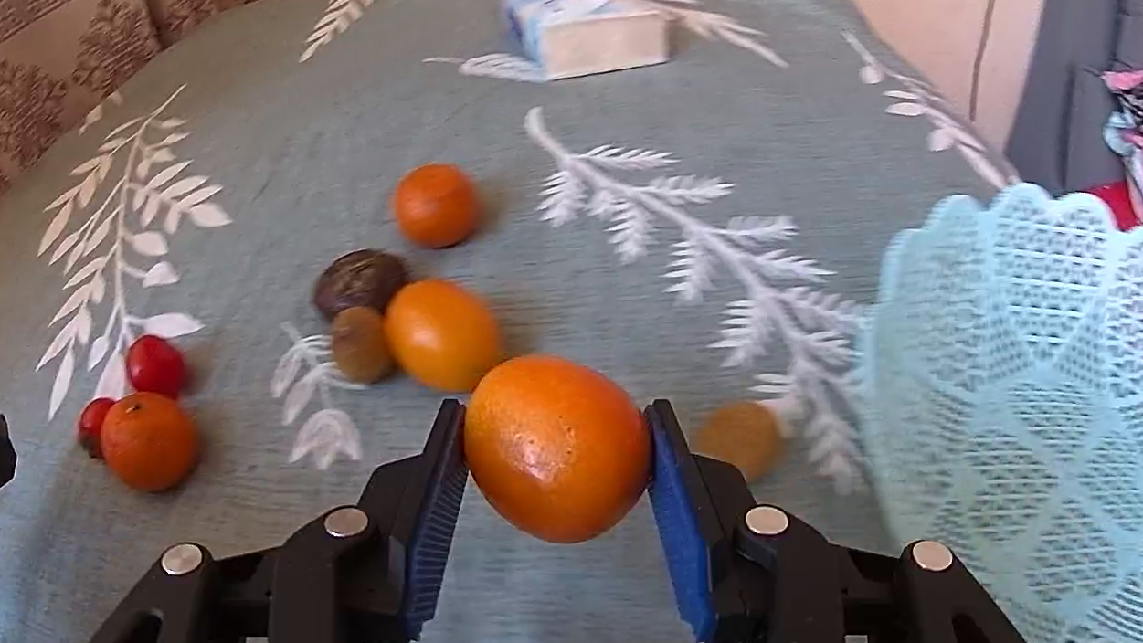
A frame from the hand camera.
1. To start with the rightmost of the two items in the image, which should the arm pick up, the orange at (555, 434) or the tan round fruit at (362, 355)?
The orange.
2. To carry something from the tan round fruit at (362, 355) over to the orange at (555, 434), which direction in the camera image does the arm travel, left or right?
Right.
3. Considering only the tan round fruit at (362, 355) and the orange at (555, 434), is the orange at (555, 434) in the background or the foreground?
The foreground.
